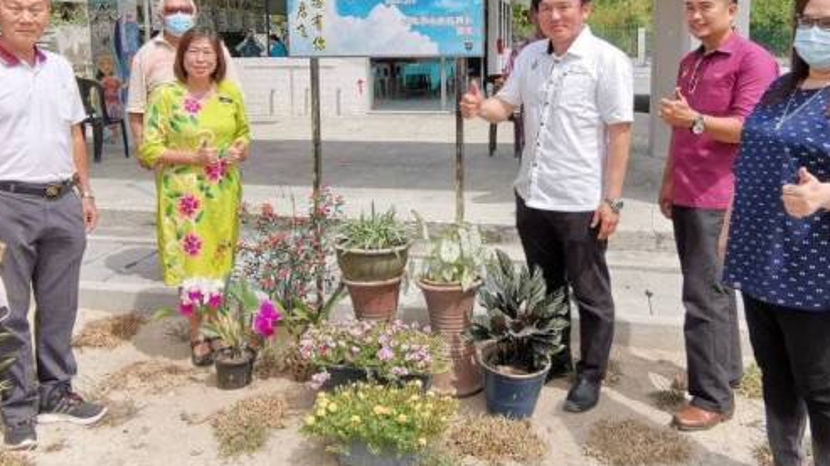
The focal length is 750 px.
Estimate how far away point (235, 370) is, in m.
3.357
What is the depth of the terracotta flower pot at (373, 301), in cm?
344.7
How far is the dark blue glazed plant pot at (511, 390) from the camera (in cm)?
302.1
